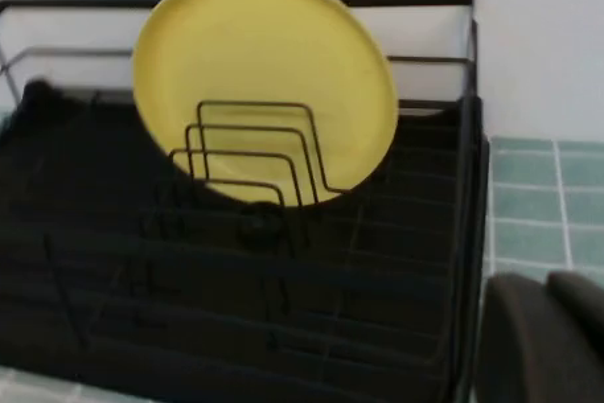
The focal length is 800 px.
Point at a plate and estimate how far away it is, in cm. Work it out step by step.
Location: (259, 58)
Edges: (134, 89), (394, 89)
Apparent span = 394 − 134 = 260 px
True span ≈ 18.9 cm
Distance from the camera = focal length × true span / apparent span = 800 × 18.9 / 260 = 58.2 cm
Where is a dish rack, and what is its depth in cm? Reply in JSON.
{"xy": [290, 316], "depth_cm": 48.6}
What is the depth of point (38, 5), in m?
0.704
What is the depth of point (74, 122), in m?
0.715
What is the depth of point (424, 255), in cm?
51.5
